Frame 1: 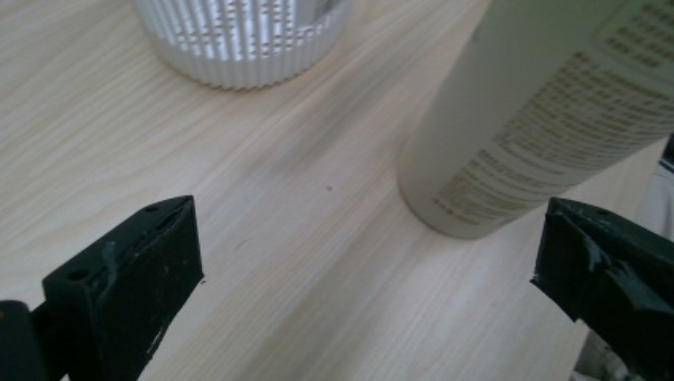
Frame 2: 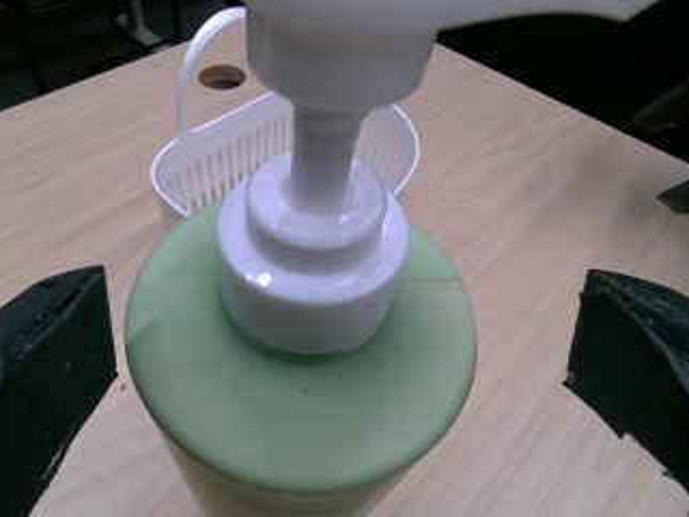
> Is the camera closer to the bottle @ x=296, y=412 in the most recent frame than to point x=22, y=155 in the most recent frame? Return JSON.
{"result": true}
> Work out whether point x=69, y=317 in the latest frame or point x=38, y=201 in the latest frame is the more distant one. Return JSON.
{"result": "point x=38, y=201 in the latest frame"}
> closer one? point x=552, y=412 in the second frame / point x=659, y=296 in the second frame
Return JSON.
{"result": "point x=659, y=296 in the second frame"}
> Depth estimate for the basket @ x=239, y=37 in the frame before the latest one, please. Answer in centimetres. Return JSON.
{"result_cm": 19.6}
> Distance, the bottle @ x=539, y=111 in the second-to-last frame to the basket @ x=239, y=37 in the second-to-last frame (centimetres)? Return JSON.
{"result_cm": 15.9}
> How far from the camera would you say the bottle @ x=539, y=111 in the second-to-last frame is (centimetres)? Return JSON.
{"result_cm": 11.9}
